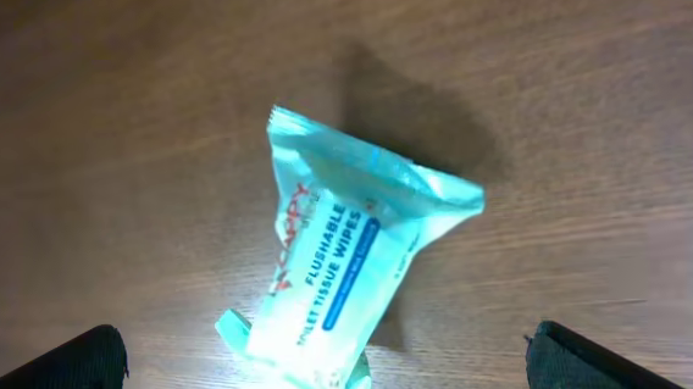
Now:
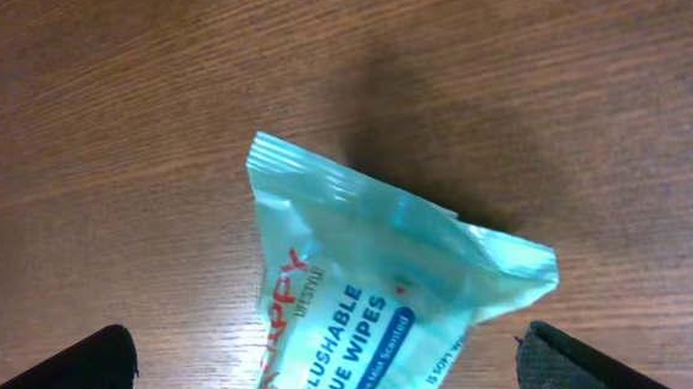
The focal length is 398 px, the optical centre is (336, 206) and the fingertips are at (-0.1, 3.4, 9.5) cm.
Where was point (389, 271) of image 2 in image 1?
[363, 195]
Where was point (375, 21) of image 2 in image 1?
[356, 29]
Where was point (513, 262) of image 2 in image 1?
[451, 194]
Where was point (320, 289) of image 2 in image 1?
[317, 207]
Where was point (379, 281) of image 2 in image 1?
[356, 201]
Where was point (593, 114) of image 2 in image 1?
[508, 90]
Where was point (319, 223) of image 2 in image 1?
[317, 166]
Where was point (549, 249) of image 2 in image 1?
[478, 186]
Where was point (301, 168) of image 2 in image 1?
[306, 131]
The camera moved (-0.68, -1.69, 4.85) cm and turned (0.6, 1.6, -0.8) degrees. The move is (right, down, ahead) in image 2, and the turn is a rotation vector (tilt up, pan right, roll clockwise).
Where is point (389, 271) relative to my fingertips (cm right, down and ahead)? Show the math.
Same point in image 1: (363, 195)
Lens distortion: small
Corrected for the turn = (363, 195) rotated by (-0.6, -1.6, 0.8) degrees = (352, 199)
Parallax in y = 199 - 271 = -72 px
Pixels from centre = 199 - 206 = -7 px
Depth = (focal length · move down - pixels from centre · move ahead) / parallax = (398 · (-1.69) - (-7) · 4.85) / (-72) = (-672.62 - (-33.95)) / (-72) = -638.67 / (-72) = 8.9 cm
Right of the camera = (x - centre x) · depth / focal length = (389 - 336) · 8.9 / 398 = 1.2 cm
Down from the camera = (y - centre y) · depth / focal length = (271 - 206) · 8.9 / 398 = 1.5 cm
Offset = (right, down, depth) - fingertips = (1.2, 1.5, 8.9) - (-0.1, 3.4, 9.5) = (1.3, -1.9, -0.6) cm
Would the fingertips close on that exact spot? no
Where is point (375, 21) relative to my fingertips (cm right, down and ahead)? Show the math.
Same point in image 1: (356, 29)
Lens distortion: small
Corrected for the turn = (356, 29) rotated by (-0.6, -1.6, 0.8) degrees = (347, 34)
Parallax in x = 347 - 375 = -28 px
Pixels from centre = 347 - 336 = 11 px
Depth = (focal length · move right - pixels from centre · move ahead) / parallax = (398 · (-0.68) - 11 · 4.85) / (-28) = (-270.64 - 53.35) / (-28) = -323.99 / (-28) = 11.6 cm
Right of the camera = (x - centre x) · depth / focal length = (375 - 336) · 11.6 / 398 = 1.1 cm
Down from the camera = (y - centre y) · depth / focal length = (21 - 206) · 11.6 / 398 = -5.4 cm
Offset = (right, down, depth) - fingertips = (1.1, -5.4, 11.6) - (-0.1, 3.4, 9.5) = (1.2, -8.8, 2.1) cm
Would the fingertips close on that exact spot? no
